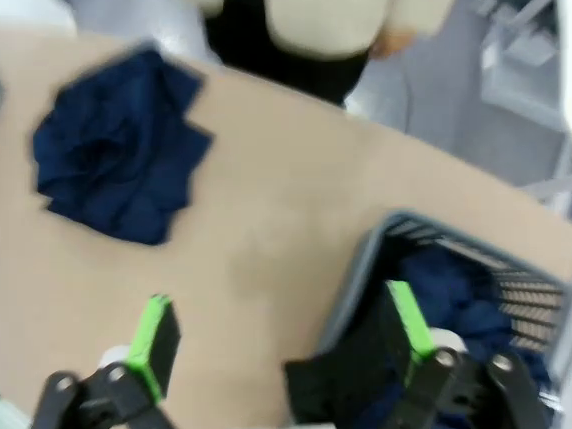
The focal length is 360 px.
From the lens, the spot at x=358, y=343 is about 10.5 in away.
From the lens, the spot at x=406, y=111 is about 53.7 in away.
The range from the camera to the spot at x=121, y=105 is 15.6 in.
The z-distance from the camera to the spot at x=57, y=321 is 16.2 in.
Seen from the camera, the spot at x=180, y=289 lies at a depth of 16.3 in.
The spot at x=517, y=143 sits 53.0 in from the camera.
